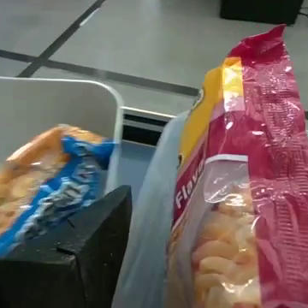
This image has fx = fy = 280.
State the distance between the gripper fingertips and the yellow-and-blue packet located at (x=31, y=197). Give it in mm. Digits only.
68
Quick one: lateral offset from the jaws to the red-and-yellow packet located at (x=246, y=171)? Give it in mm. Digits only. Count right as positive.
8
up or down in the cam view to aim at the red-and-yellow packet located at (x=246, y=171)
up
